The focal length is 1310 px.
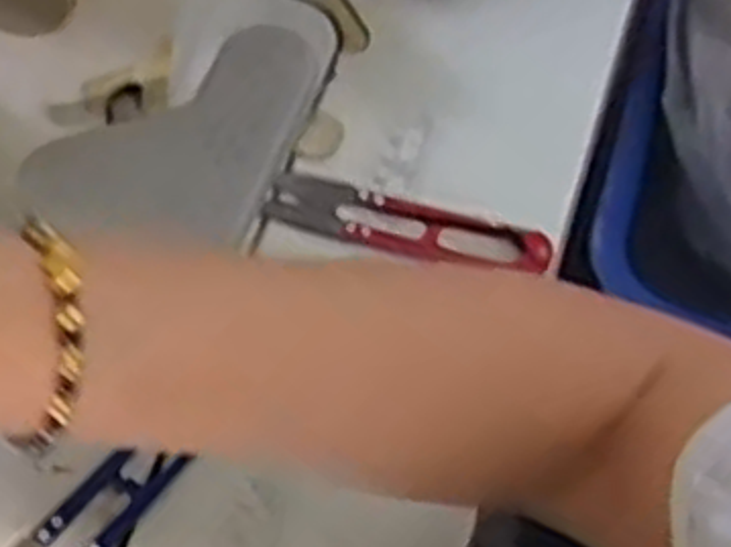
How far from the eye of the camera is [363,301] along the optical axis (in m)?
0.359

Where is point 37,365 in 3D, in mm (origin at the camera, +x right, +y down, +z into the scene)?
(-72, 20, 284)

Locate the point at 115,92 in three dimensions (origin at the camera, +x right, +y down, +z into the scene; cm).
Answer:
(-8.0, -5.8, 41.9)

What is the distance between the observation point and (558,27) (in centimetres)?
59.3

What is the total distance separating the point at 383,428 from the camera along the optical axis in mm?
376

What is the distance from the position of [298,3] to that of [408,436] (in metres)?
0.249

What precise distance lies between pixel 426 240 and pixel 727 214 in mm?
211

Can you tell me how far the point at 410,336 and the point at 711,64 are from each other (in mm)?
329

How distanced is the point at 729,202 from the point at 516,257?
18.7 centimetres

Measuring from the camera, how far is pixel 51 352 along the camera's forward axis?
0.287 meters

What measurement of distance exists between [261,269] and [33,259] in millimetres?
77

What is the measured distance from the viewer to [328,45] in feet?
1.840

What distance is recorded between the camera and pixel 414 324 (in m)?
0.362

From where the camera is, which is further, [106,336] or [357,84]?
[357,84]

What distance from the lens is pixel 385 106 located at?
544 mm

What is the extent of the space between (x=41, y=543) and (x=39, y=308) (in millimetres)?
162

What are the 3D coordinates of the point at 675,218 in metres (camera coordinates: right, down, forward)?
(0.158, -0.028, 0.684)

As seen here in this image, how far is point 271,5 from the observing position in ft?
1.849

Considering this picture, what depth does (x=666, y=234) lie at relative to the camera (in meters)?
0.688
